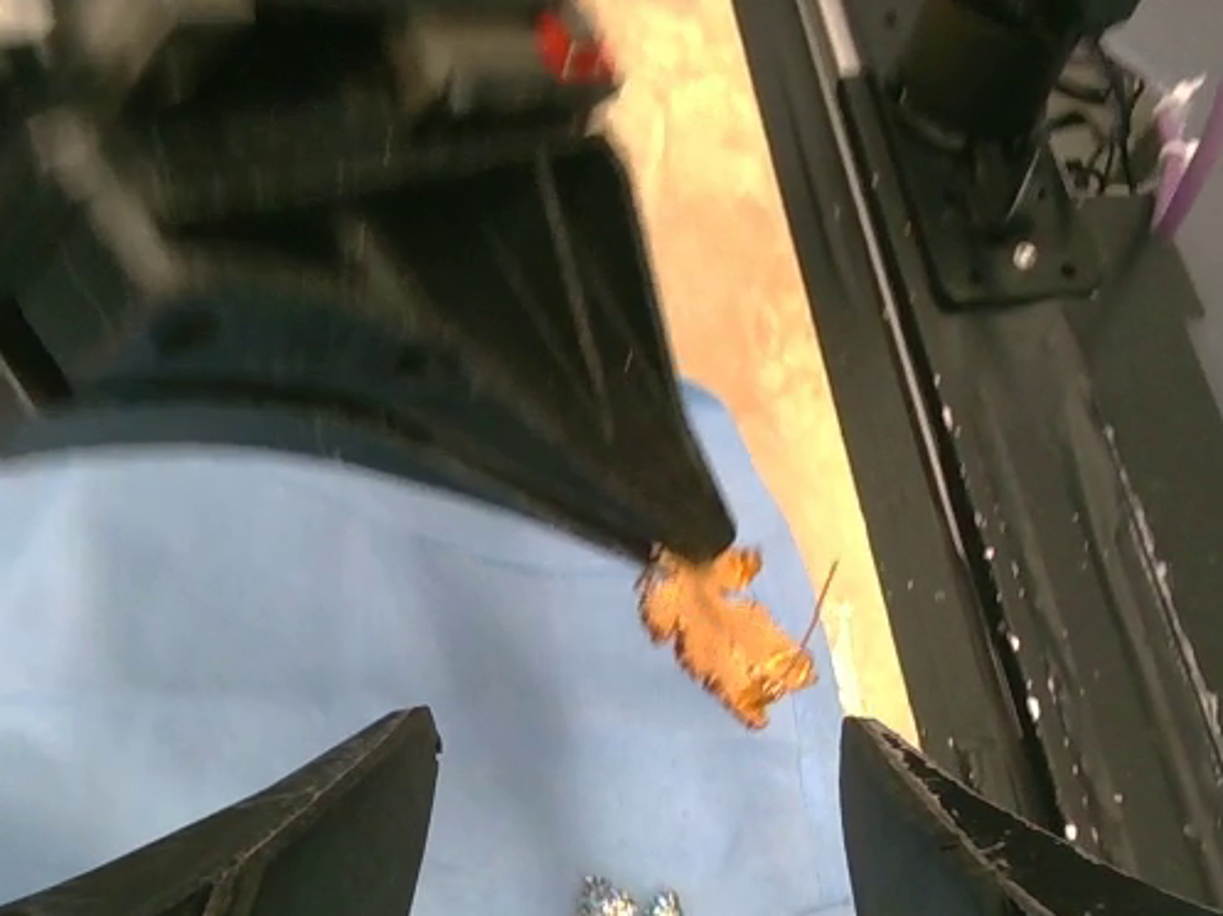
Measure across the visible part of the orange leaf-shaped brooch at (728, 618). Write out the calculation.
Real size ≈ 3.7 cm
Edge pixels: (660, 552), (802, 689)
Size in the image = √((802 − 660)² + (689 − 552)²) = 197 px
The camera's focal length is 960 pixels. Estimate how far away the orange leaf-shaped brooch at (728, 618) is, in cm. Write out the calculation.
Distance = focal length × real size ÷ size in the image = 960 × 3.7 ÷ 197 = 18.0 cm
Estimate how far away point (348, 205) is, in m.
0.12
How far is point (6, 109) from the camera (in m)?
0.10
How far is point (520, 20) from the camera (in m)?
0.14
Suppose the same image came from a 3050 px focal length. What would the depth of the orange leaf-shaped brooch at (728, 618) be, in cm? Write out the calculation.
Distance = focal length × real size ÷ size in the image = 3050 × 3.7 ÷ 197 = 57.3 cm
